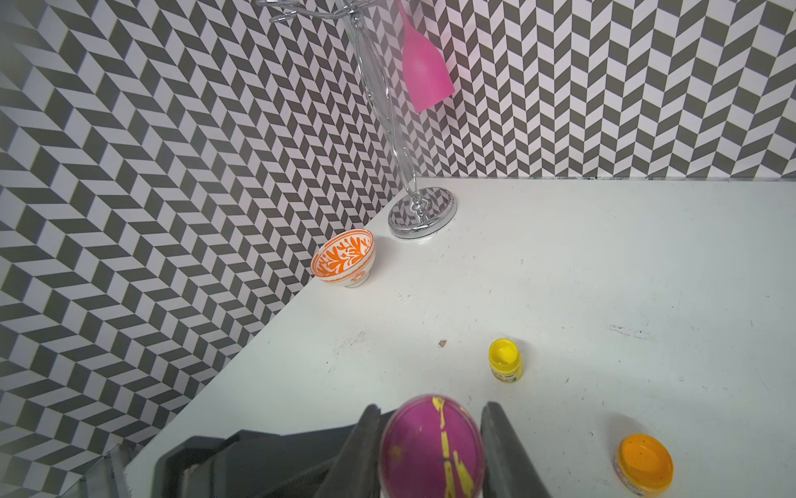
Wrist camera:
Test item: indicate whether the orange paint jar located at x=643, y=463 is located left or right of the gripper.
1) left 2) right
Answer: 2)
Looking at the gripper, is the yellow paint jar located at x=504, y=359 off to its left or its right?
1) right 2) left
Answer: 1)
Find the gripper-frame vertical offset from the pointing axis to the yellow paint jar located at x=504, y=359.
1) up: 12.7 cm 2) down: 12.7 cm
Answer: 2)
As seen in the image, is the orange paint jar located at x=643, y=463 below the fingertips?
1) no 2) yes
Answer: 2)
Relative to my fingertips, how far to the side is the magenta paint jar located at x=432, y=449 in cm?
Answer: Right: 0.3 cm.
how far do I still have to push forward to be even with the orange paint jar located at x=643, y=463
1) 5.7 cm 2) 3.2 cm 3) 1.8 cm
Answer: 1)
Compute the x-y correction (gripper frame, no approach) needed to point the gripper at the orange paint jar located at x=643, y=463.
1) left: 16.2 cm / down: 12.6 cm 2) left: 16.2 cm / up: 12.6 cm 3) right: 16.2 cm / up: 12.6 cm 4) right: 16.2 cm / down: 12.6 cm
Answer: 4)
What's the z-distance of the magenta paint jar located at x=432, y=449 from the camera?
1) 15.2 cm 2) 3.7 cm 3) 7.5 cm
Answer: 3)
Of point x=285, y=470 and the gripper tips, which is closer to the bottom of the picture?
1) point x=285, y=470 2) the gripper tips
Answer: 1)
